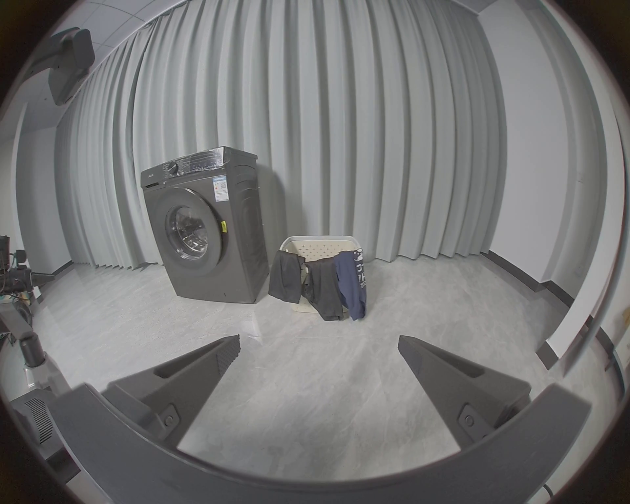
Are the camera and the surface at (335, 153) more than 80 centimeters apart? yes
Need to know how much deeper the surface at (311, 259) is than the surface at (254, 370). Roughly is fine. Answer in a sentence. Along the viewing axis, the surface at (311, 259) lies beyond the surface at (254, 370) by 43 centimeters.
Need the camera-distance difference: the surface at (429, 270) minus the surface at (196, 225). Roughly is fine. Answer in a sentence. Along the optical axis, the surface at (429, 270) is offset behind the surface at (196, 225) by 36 centimeters.
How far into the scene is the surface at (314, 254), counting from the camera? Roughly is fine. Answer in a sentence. The surface at (314, 254) has a depth from the camera of 99 centimeters.
